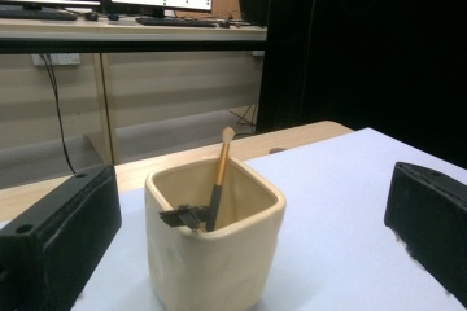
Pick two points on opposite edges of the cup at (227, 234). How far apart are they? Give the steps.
True size ≈ 9.5 cm
Edge pixels: (147, 234), (276, 234)
Apparent size = 276 − 147 = 129 px
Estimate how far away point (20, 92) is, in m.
1.132
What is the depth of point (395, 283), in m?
0.277
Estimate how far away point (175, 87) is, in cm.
157.1
